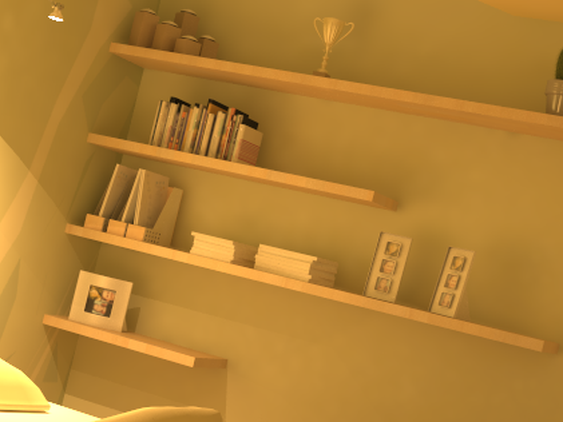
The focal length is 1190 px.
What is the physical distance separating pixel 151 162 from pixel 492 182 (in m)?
1.54

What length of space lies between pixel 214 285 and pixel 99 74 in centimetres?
103

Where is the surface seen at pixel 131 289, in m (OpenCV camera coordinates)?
(-0.64, 0.33, 5.06)

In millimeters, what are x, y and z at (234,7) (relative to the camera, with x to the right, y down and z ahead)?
(-206, -894, 5229)

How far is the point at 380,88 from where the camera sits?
4.58 metres

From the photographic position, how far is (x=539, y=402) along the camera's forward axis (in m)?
4.47

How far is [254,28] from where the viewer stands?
204 inches

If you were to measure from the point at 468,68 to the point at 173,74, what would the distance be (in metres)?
1.35

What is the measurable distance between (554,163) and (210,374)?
5.50 ft

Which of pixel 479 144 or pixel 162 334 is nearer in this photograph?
pixel 479 144

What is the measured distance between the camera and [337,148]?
4.94m

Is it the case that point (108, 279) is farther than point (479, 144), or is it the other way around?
point (108, 279)

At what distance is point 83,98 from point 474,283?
180cm

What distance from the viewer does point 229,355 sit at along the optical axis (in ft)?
16.4

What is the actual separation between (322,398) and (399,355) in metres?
0.37

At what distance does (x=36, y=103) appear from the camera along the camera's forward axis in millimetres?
4722

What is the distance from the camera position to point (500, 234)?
15.1ft

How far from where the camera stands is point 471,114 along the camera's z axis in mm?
4460

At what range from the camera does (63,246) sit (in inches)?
200

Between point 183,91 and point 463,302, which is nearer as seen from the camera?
point 463,302

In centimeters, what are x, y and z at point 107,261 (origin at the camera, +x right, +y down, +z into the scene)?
(-78, 23, 531)
